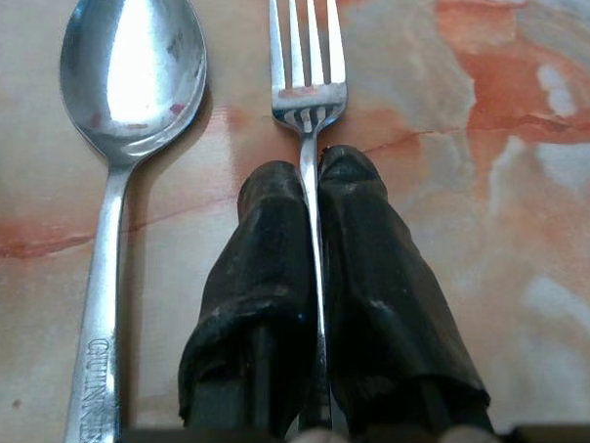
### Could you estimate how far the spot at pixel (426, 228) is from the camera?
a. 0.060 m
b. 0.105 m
b

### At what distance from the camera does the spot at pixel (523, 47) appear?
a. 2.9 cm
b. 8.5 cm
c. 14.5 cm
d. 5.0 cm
c

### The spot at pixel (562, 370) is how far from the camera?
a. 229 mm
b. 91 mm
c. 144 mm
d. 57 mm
b

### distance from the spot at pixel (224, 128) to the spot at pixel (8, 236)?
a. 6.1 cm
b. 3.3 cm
a

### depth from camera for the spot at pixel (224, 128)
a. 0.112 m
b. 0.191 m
a

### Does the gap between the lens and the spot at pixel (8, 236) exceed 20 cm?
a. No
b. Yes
a

